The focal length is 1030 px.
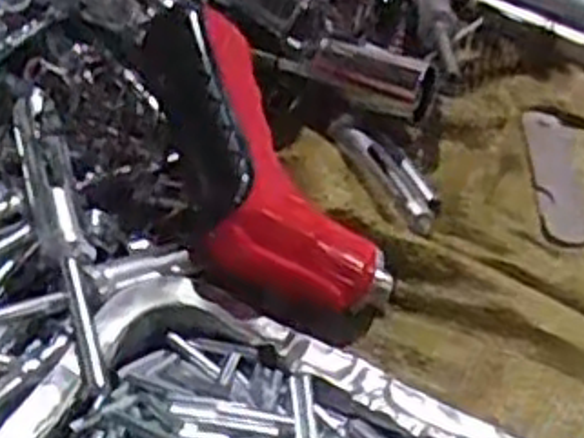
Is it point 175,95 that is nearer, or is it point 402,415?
point 402,415

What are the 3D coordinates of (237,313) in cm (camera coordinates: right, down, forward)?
(-2.0, 3.5, 37.8)

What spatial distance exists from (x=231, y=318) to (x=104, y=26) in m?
0.16

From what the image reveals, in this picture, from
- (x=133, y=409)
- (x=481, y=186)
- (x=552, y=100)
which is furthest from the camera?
(x=552, y=100)

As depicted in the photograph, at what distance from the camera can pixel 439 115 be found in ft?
1.59

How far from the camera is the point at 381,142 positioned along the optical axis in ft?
1.56

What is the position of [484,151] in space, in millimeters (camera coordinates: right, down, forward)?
(84, -29, 459)

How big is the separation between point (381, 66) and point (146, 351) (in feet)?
0.58

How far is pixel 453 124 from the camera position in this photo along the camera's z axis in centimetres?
48.3

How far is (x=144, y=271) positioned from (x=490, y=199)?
0.536 feet

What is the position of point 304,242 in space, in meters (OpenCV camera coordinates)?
(0.005, 0.009, 0.386)

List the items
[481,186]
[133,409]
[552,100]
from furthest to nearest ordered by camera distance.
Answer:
[552,100] > [481,186] > [133,409]

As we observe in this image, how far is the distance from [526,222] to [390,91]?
8.4 centimetres

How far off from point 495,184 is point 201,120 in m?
0.14

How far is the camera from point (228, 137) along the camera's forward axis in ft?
1.27

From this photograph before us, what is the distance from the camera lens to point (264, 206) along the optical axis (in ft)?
1.24

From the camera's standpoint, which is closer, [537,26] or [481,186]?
[481,186]

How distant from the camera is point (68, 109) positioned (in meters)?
0.42

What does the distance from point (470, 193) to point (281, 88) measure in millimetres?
100

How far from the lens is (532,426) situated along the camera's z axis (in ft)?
1.23

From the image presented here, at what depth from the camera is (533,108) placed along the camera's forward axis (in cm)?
50.7

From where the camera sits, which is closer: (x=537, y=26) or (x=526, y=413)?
(x=526, y=413)

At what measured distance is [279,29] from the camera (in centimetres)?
46.6
